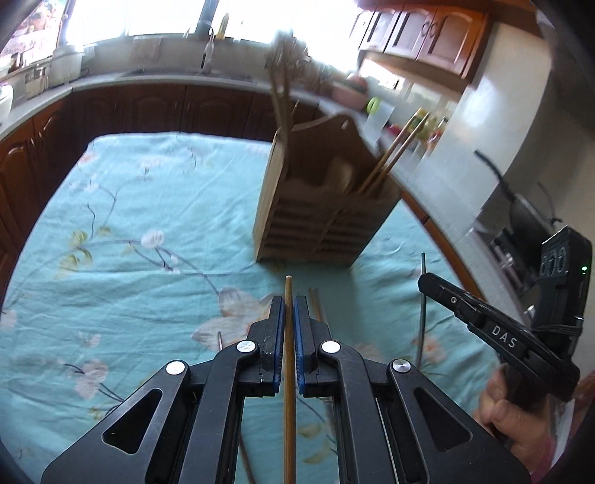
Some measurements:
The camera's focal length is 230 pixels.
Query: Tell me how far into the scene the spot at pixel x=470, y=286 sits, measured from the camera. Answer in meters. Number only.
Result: 0.385
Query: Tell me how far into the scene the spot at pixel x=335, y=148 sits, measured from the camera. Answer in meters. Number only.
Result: 0.242
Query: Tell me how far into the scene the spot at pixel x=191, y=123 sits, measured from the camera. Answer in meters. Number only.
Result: 1.005
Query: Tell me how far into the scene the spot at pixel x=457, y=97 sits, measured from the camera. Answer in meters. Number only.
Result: 0.757
